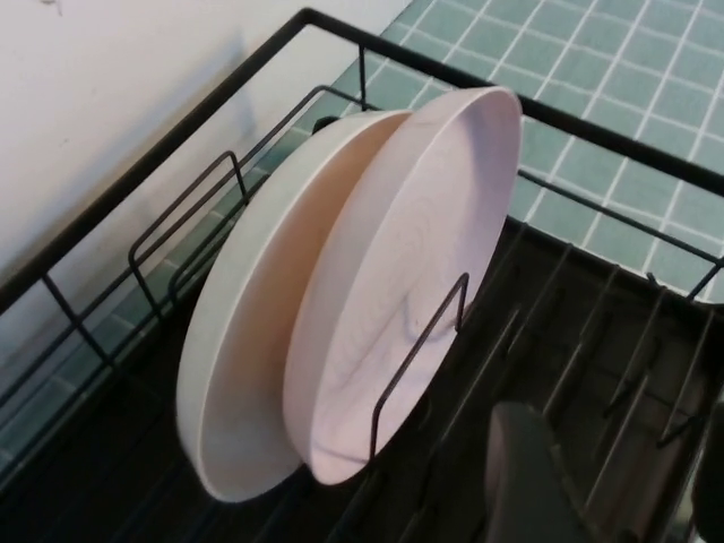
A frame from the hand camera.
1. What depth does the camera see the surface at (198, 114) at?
About 0.35 meters
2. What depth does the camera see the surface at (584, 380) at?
About 0.41 meters
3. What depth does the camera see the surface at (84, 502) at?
About 0.38 meters
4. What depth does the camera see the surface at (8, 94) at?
About 0.27 meters
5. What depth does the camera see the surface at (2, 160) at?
About 0.29 meters
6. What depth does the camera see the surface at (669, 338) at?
About 0.42 meters
